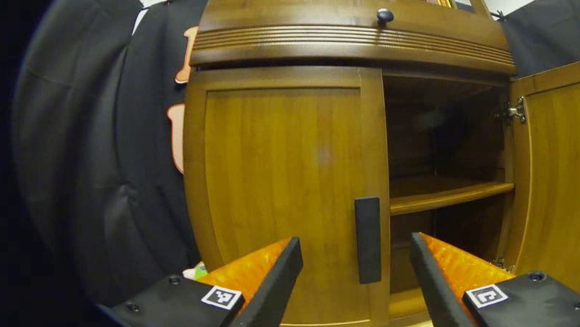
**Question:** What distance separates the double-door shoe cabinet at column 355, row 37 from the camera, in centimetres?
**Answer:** Approximately 27.2 cm.

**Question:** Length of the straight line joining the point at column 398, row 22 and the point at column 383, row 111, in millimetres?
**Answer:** Straight line: 173 mm.

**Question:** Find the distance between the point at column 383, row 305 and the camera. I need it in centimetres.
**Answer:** Maybe 29.6 cm.

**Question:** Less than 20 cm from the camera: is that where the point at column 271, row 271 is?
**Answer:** Yes.

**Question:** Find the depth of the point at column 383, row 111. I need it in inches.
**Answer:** The camera is 11.2 in from the point at column 383, row 111.

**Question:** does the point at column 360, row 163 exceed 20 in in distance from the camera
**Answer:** No.

